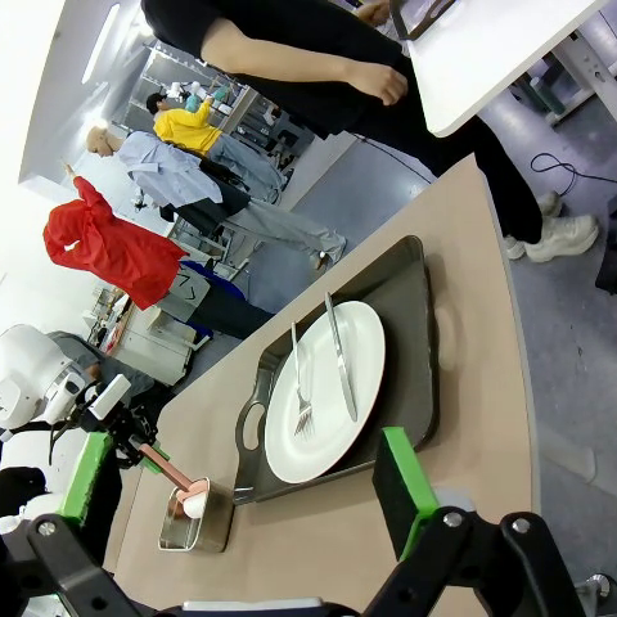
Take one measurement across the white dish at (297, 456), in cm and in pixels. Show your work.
Actual size: about 25.4 cm
Edges: (281, 479), (368, 306)
Size in pixels = sqrt((368 - 281)^2 + (479 - 306)^2) = 194 px
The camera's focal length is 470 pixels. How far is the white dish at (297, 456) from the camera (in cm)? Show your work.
Depth = focal length * actual size / size in pixels = 470 * 25.4 / 194 = 61.5 cm
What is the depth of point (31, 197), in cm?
420.8
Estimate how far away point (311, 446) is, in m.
0.57
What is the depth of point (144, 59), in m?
4.93
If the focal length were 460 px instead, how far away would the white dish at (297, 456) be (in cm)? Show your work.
Depth = focal length * actual size / size in pixels = 460 * 25.4 / 194 = 60.2 cm
